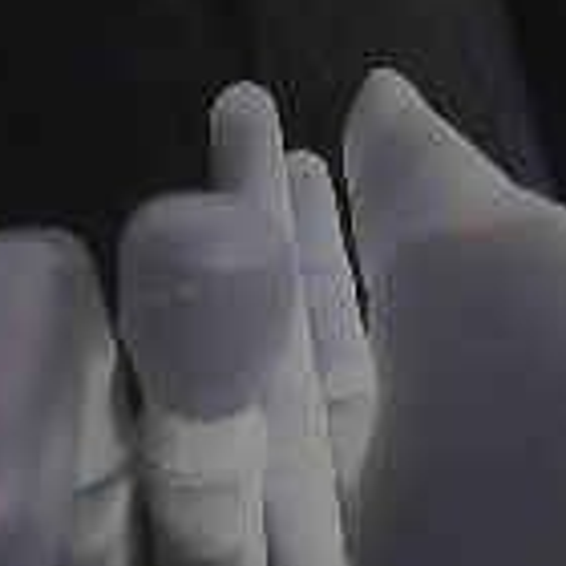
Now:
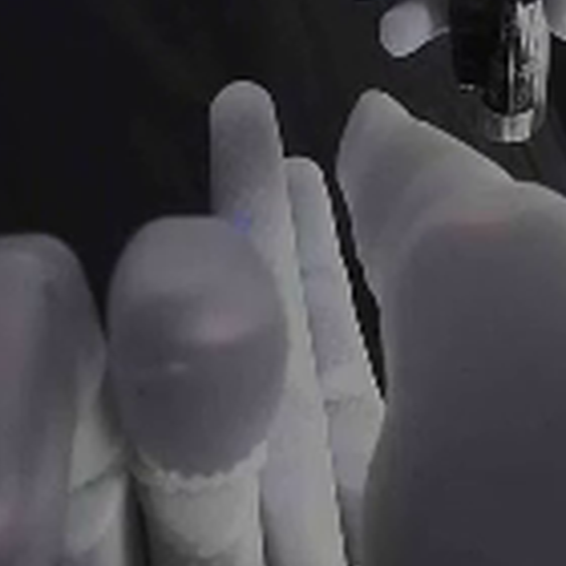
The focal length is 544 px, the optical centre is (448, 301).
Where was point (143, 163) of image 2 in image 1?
[117, 62]
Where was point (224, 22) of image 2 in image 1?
out of view
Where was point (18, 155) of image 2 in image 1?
out of view
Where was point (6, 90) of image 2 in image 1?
out of view
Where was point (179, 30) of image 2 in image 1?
out of view
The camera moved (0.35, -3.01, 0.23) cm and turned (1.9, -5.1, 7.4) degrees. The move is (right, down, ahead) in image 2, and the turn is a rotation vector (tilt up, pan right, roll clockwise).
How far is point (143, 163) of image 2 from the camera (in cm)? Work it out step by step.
Match in image 1: (117, 62)
Lens distortion: too large to triangulate
Depth by eye ~ 70.4 cm
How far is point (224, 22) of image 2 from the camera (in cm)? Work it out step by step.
Match in image 1: out of view, so can't triangulate
Depth by eye ~ 91.0 cm
